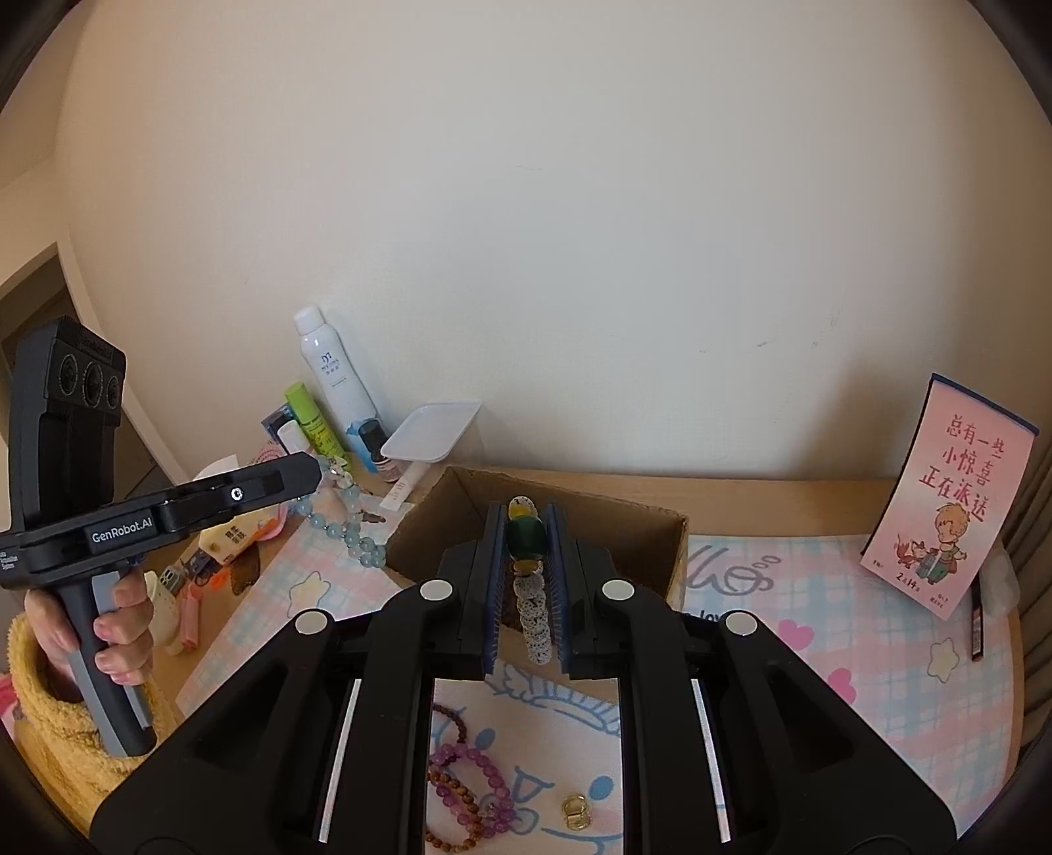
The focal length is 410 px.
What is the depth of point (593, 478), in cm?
42.8
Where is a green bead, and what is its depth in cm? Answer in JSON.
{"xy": [524, 535], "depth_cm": 10.9}
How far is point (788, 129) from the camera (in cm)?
18.3
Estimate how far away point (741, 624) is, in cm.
6.5
